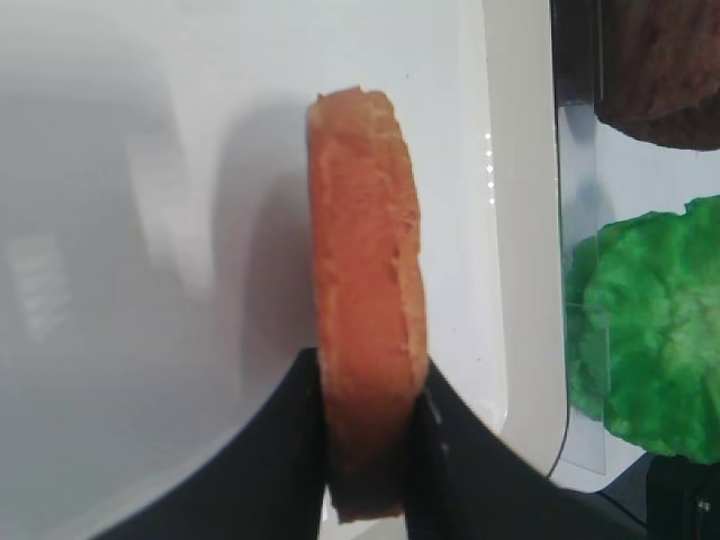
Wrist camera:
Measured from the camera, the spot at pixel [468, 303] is 23 cm away.
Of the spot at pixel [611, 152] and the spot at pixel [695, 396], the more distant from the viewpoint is the spot at pixel [611, 152].
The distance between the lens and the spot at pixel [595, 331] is 24 cm.
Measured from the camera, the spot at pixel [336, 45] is 18 cm away.
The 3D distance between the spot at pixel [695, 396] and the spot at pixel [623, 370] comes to 3 cm.
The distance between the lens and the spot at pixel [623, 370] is 25 cm.
